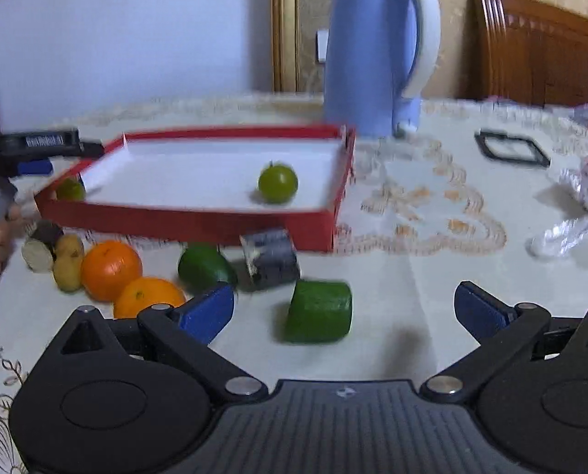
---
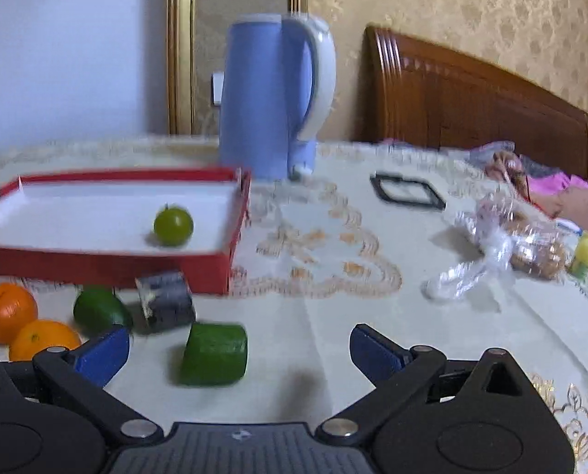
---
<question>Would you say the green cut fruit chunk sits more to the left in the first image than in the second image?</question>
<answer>no</answer>
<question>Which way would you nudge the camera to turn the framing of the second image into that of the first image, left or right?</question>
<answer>left</answer>
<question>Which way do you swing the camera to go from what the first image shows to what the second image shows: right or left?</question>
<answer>right</answer>
